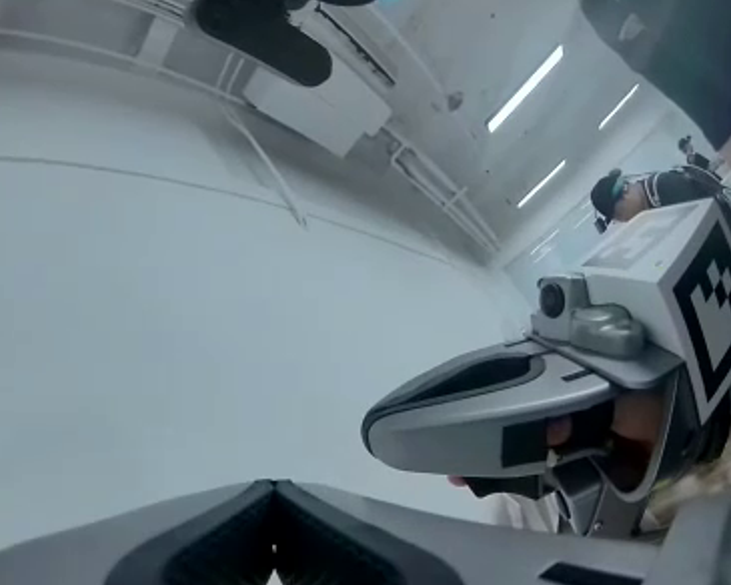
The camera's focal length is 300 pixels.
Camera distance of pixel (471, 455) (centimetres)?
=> Estimated at 11.4 centimetres.
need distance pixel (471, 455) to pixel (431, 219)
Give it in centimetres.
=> roughly 460.8 centimetres
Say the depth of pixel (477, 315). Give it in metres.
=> Its depth is about 2.664 metres.
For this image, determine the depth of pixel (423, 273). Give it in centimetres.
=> Somewhere near 224.2 centimetres.
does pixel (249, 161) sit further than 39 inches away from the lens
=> yes
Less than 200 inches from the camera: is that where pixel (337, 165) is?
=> yes
